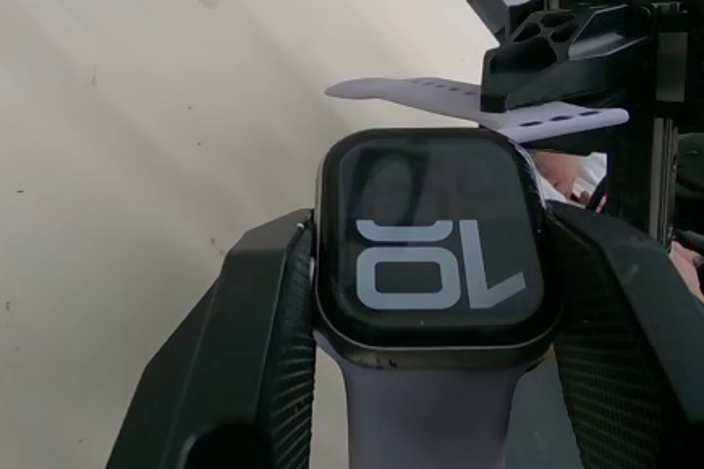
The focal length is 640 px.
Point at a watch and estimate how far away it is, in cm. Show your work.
Position in the image: (434, 248)
Edges: (320, 343), (550, 338)
Span in pixels = sqrt((550 - 320)**2 + (343 - 338)**2) = 230 px
Actual span ~ 3.1 cm
Distance = focal length * actual span / span in pixels = 640 * 3.1 / 230 = 8.6 cm
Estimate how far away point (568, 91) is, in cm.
12.2
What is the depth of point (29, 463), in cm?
12.7
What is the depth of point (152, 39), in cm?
23.1
